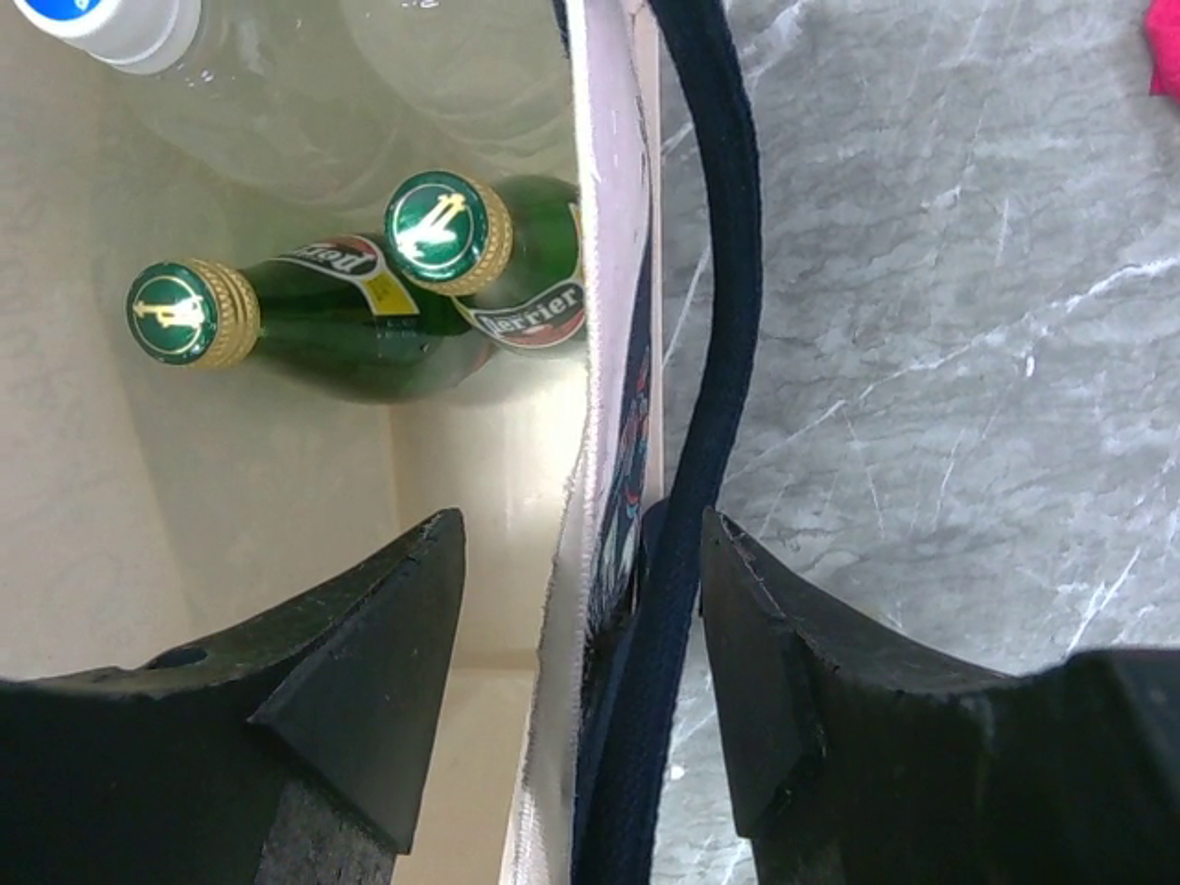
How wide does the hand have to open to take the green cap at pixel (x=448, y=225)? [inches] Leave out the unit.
1.2

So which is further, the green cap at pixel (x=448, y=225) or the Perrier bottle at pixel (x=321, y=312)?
Perrier bottle

